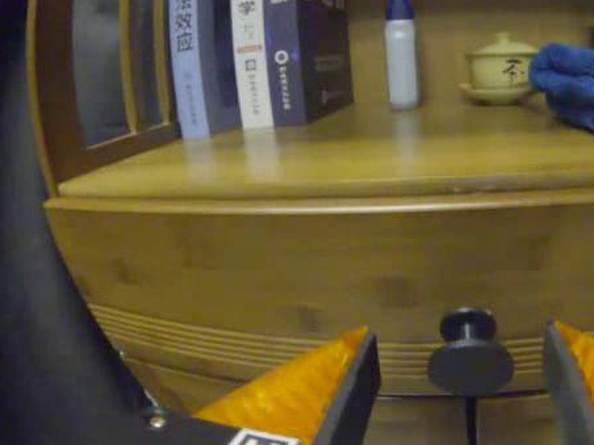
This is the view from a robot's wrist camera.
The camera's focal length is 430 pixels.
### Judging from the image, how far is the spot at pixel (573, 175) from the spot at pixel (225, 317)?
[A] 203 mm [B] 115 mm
[A] 203 mm

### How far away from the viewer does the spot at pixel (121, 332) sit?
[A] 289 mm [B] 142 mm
[A] 289 mm

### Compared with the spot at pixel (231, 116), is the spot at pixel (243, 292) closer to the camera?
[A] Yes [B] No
[A] Yes

